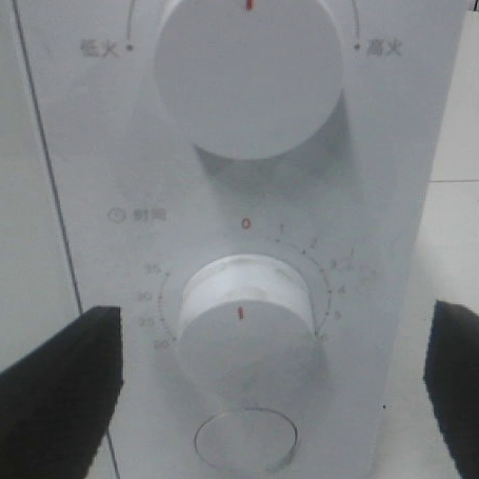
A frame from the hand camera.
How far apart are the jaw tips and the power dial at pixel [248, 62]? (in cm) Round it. about 6 centimetres
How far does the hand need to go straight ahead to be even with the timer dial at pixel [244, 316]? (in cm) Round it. about 1 centimetre
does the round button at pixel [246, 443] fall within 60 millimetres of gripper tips nope
